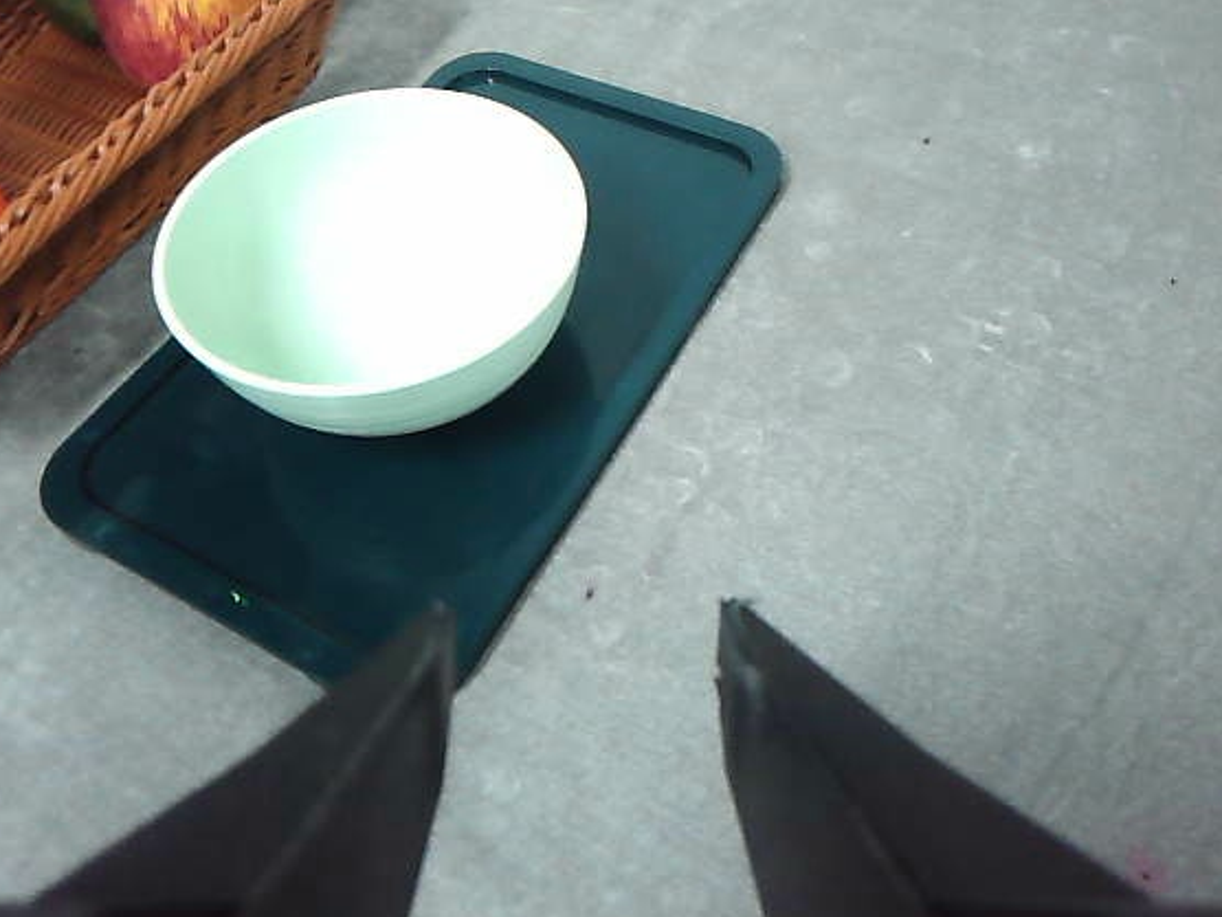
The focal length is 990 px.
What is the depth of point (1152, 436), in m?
0.320
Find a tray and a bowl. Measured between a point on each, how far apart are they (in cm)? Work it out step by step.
Tray: pixel (306, 537), depth ≈ 31.4 cm
Bowl: pixel (365, 267), depth ≈ 36.2 cm
Difference in the image plane ≈ 9.2 cm
Depth difference = 36.2 - 31.4 = 4.8 cm
Total distance = sqrt(difference in the image plane^2 + depth difference^2) = sqrt(9.2^2 + 4.8^2) = 10.4 cm
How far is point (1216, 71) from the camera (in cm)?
42.0
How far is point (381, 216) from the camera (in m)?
0.362
